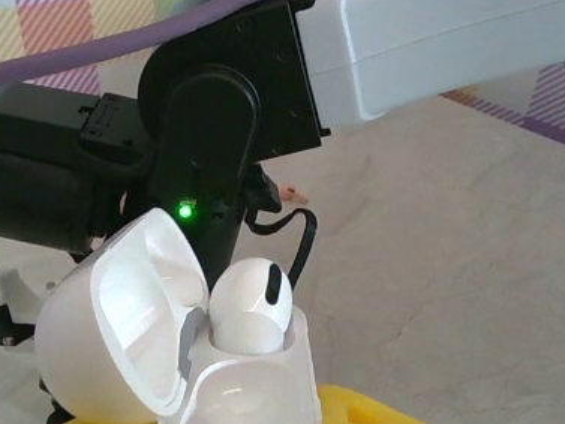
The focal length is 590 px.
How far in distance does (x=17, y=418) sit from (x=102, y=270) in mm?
369

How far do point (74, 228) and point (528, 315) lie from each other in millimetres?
396

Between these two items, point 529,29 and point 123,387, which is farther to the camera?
point 529,29

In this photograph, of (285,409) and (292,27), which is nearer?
(285,409)

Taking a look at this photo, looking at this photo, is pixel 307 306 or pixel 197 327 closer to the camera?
pixel 197 327

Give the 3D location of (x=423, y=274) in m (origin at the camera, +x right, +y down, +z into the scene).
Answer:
(0.125, 0.056, 0.540)

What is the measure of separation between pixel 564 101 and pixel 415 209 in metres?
0.370

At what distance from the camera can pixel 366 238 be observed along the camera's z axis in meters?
0.582

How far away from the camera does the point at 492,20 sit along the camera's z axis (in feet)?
0.703

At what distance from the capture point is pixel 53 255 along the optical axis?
0.524m

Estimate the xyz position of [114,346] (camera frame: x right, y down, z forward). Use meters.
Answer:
(-0.019, 0.015, 0.064)

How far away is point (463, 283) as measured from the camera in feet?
1.749

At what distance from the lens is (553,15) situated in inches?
8.46

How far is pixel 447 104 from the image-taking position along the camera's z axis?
0.890 m

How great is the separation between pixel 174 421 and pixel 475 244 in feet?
1.805

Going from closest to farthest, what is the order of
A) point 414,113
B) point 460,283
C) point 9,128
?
point 9,128 → point 460,283 → point 414,113

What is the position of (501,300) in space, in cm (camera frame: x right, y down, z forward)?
(18.6, 7.6, 51.9)

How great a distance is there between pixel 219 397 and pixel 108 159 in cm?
18.2

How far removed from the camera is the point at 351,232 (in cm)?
58.8

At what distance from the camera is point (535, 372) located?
0.451 metres

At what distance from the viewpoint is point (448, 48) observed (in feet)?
0.715

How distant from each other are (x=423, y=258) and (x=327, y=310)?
12.4 centimetres

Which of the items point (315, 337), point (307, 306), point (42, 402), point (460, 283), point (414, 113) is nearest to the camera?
point (42, 402)
